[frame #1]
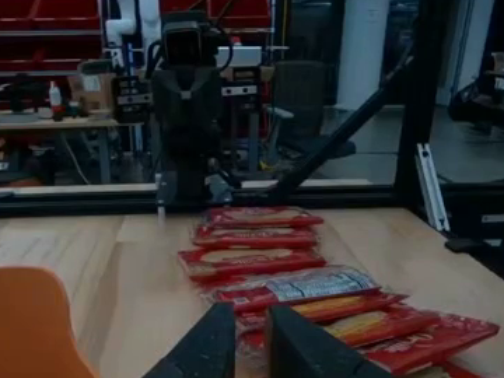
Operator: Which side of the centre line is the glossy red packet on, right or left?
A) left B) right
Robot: B) right
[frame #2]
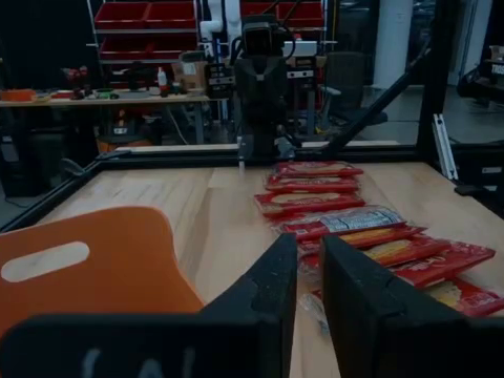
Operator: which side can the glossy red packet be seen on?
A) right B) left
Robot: A) right
